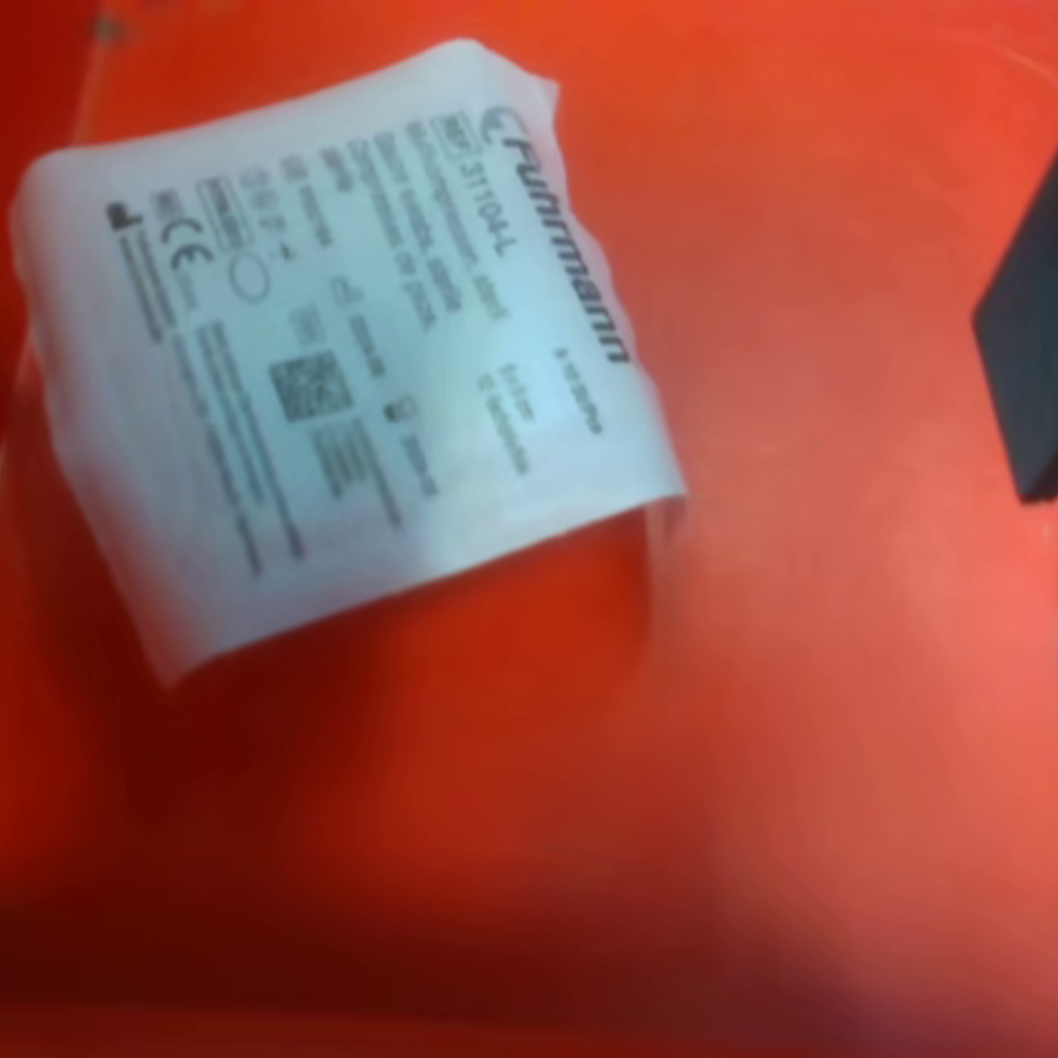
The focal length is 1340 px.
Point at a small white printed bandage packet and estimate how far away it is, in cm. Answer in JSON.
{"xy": [333, 342], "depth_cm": 16.2}
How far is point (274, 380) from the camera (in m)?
0.159
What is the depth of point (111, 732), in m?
0.168
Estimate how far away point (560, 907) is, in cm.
15.9
